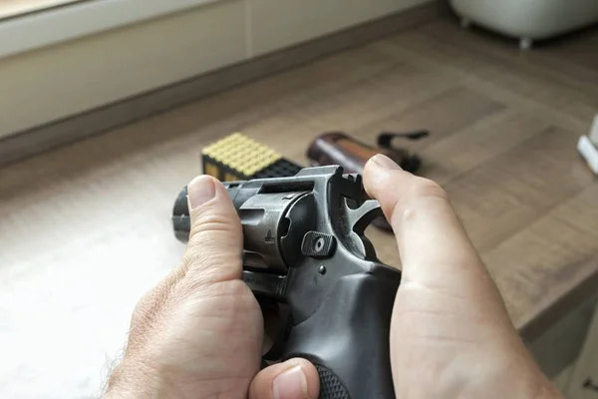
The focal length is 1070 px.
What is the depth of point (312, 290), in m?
0.442
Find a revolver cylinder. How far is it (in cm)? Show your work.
Position in the image: (270, 229)
Opposite edges: (258, 270), (280, 193)
Span in the image = sqrt((280 - 258)^2 + (270 - 193)^2) = 80 px
True span ≈ 3.5 cm
Depth = focal length * true span / span in the image = 1070 * 3.5 / 80 = 46.8 cm
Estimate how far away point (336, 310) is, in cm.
42.7
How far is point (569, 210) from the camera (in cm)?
62.2
